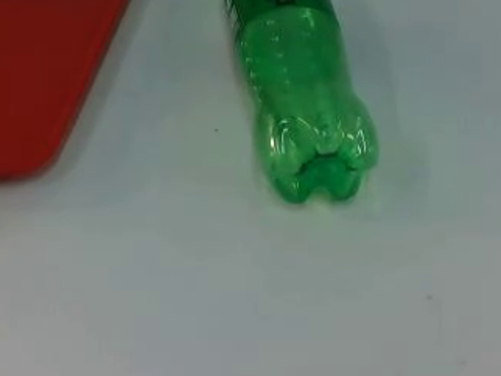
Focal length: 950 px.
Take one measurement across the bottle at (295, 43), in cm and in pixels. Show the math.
True size ≈ 5.6 cm
Opposite edges: (242, 61), (339, 29)
Size in the image = √((339 - 242)² + (61 - 29)²) = 102 px
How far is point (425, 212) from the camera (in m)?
0.490
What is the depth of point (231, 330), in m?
0.448
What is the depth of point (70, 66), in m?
0.563
